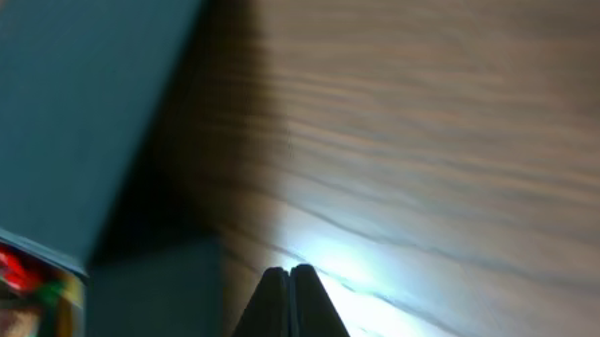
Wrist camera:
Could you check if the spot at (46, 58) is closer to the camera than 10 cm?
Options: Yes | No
No
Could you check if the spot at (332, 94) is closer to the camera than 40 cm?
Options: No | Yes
Yes
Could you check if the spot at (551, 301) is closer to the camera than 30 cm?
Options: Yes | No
Yes
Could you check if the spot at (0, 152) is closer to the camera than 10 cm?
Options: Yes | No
No
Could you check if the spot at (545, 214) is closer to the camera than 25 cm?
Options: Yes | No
Yes
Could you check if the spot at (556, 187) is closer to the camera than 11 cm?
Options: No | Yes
No
